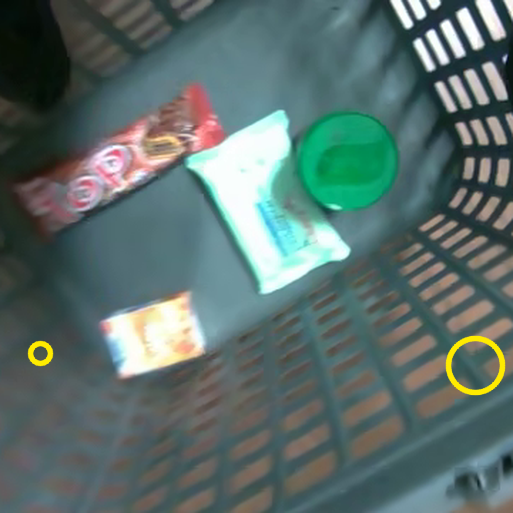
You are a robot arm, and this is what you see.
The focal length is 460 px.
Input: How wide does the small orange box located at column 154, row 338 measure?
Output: It measures about 56 millimetres.
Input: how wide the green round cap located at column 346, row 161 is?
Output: Close to 65 millimetres.
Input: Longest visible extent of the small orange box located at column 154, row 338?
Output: About 81 millimetres.
